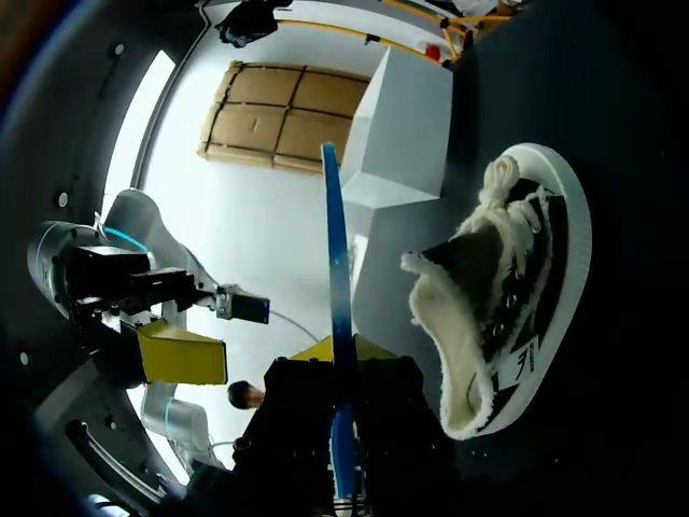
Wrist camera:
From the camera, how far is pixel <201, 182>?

Pixel <201, 182> sits about 132.2 cm away.

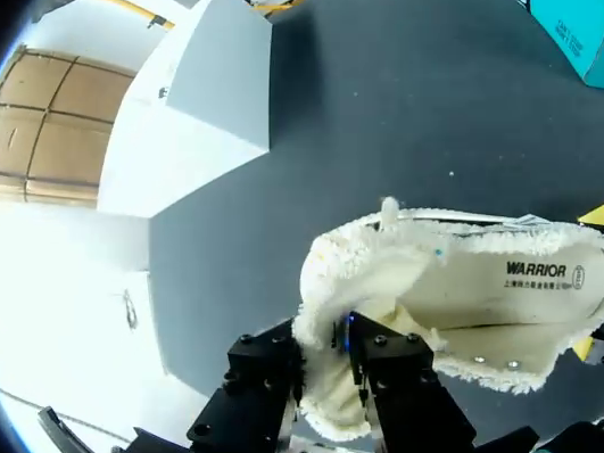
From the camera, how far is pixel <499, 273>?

Pixel <499, 273> sits about 11.4 cm away.

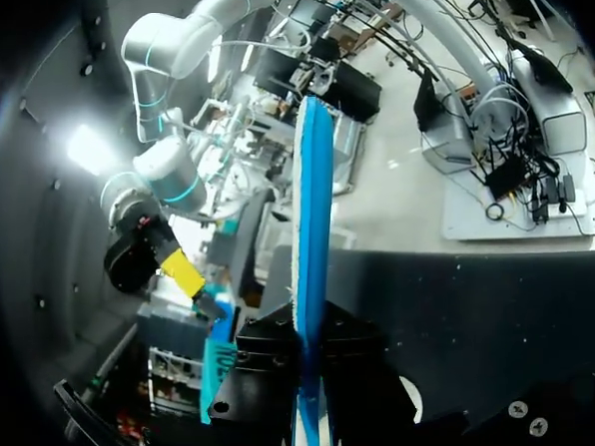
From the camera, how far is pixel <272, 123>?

Pixel <272, 123> sits about 191.3 cm away.

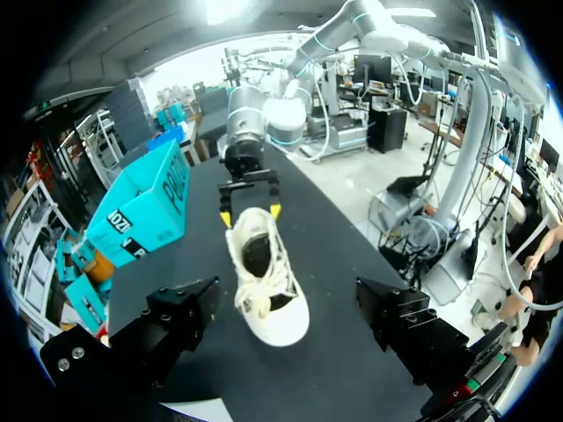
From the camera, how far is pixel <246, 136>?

Pixel <246, 136> sits about 37.2 cm away.

